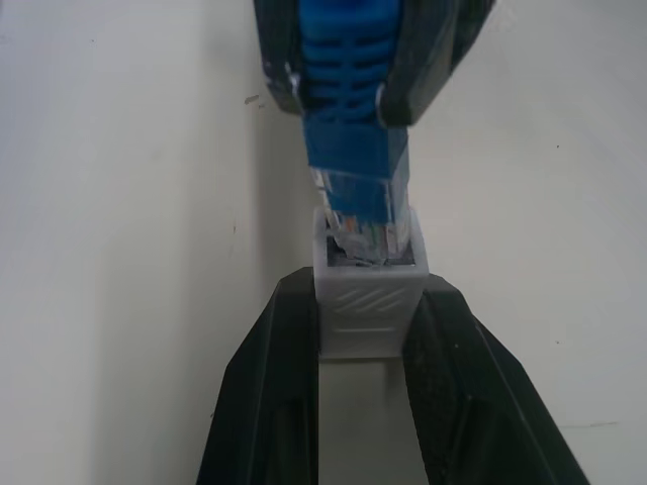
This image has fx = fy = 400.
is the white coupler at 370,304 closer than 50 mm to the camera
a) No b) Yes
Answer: a)
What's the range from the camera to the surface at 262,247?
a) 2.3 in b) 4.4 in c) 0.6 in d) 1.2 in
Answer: b)
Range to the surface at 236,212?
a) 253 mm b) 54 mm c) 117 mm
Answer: c)
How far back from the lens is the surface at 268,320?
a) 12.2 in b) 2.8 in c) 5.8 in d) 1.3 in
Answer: b)
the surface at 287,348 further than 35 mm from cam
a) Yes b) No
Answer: a)
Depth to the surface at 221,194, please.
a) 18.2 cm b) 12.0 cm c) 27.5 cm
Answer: b)
